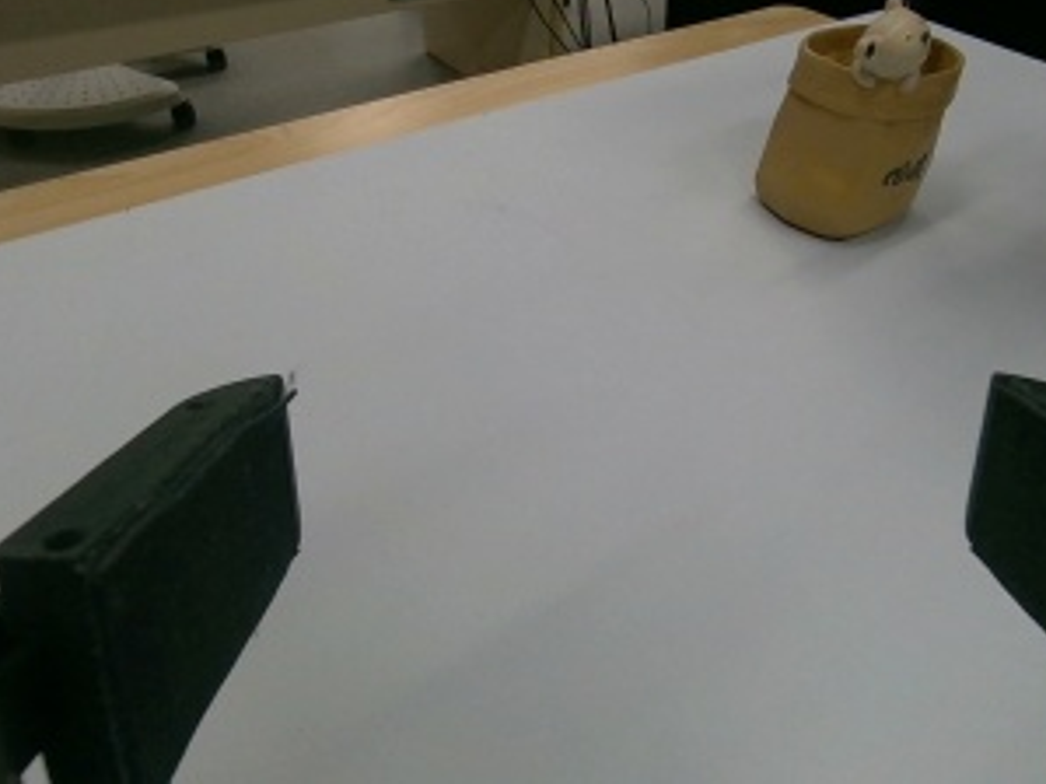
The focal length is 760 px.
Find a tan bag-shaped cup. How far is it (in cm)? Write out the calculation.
Pixel: (855, 134)
Endpoints: (784, 103), (929, 155)
Size in pixels = √((929 - 784)² + (155 - 103)²) = 154 px
Real size ≈ 7.0 cm
Depth = focal length · real size / size in pixels = 760 · 7.0 / 154 = 34.5 cm
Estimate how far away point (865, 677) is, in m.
0.202
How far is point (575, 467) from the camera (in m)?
0.254
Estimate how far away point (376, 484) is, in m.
0.245
